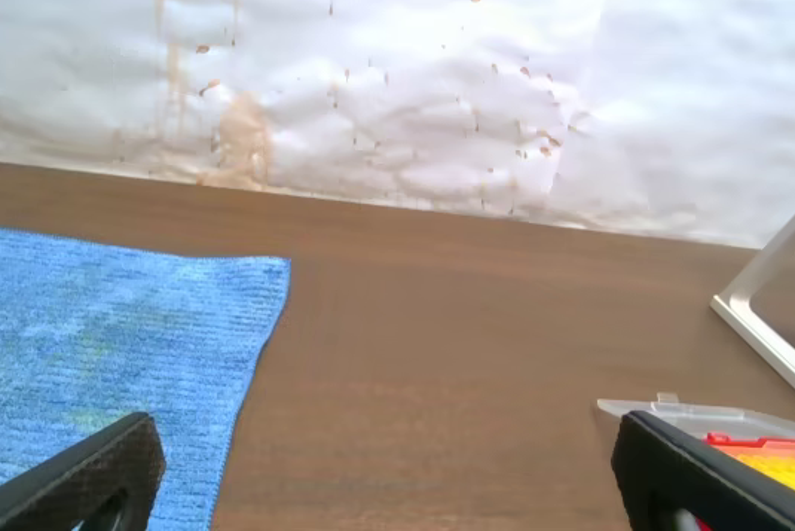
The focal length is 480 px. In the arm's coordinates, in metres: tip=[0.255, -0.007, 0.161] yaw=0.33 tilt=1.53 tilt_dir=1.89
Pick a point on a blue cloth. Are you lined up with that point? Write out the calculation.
Blue cloth: at (75, 332)
Spot straight below the gripper: below the picture
Error right in the picture ≈ -0.207 m
Error up in the picture ≈ 0.197 m
Picture right, in the arm's axes = (cos(yaw), sin(yaw)) = (cos(0.33), sin(0.33)) = (0.946, 0.324)
Picture up, in the arm's axes = (-sin(yaw), cos(yaw)) = (-0.324, 0.946)
Move = error right × picture right + error up × picture up = -0.207 × (0.946, 0.324) + 0.197 × (-0.324, 0.946) = (-0.260, 0.119) m
New position = tip + move = (0.255, -0.007) + (-0.260, 0.119) = (-0.005, 0.112) m
Length of the move = √((-0.260)² + 0.119²) = 0.286 m
Lined up (within 0.02 m)? 0.286 ≥ 0.02, so no
